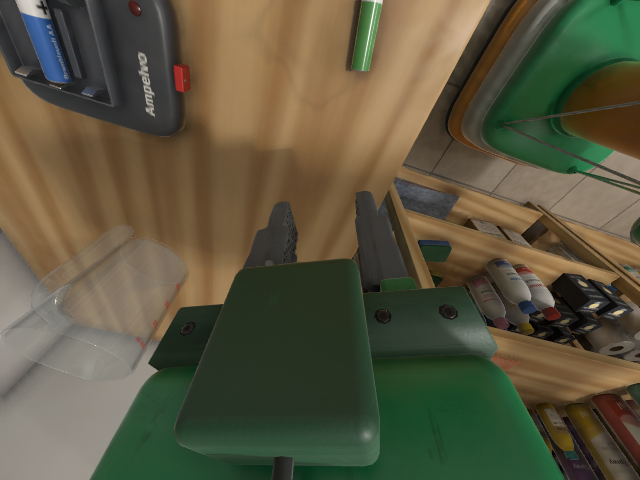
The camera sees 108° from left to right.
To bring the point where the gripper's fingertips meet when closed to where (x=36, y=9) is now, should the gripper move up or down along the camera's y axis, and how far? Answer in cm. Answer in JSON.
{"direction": "up", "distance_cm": 13.3}

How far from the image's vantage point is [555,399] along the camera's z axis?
555mm

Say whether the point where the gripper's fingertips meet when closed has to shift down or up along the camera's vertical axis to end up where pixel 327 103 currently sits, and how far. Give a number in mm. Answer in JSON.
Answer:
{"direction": "up", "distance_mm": 105}

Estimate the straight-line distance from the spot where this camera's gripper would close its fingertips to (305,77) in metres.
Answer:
0.127

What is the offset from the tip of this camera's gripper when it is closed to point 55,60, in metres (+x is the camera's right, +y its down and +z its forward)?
(-0.196, -0.114, 0.012)

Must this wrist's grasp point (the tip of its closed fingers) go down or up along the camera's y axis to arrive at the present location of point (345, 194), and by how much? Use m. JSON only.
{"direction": "up", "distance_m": 0.034}

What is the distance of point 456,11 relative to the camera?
0.166m

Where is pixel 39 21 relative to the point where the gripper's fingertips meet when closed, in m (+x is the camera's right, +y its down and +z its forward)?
(-0.191, -0.129, -0.002)

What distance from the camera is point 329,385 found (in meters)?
0.035

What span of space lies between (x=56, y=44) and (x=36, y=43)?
1.0cm

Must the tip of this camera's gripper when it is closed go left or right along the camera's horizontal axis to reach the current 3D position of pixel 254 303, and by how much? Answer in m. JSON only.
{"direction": "left", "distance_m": 0.017}

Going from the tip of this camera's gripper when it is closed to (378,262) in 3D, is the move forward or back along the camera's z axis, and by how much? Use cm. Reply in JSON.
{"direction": "back", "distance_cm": 6.2}

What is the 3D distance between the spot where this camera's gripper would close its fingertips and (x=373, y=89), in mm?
126

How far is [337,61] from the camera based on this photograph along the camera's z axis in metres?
0.188

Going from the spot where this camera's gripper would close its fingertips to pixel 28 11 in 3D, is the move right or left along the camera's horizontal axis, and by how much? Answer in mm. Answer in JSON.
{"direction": "left", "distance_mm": 193}

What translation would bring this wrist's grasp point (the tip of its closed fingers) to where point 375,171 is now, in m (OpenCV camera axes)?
(0.055, -0.055, 0.086)

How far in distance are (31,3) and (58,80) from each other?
4.3 centimetres

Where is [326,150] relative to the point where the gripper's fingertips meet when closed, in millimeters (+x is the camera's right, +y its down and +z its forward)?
(3, -73, 76)

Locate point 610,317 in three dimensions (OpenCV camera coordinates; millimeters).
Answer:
(920, 245, 735)
